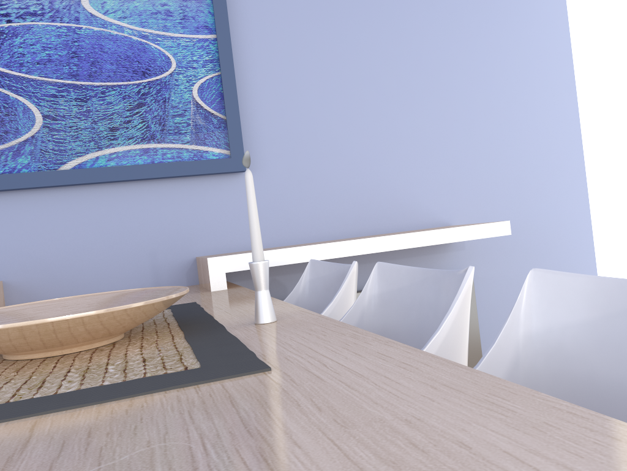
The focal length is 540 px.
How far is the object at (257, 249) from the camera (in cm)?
109.6
